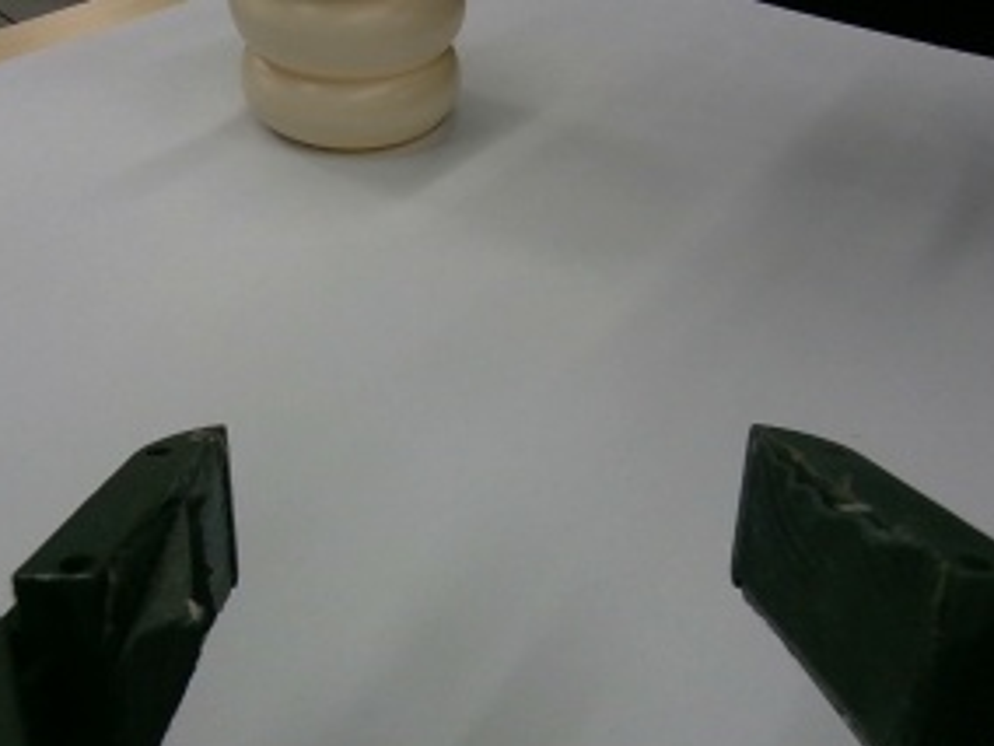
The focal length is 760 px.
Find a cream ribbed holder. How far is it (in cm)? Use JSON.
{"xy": [348, 61], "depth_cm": 31.0}
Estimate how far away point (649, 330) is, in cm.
27.4
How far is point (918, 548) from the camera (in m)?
0.07
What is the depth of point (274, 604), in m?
0.20
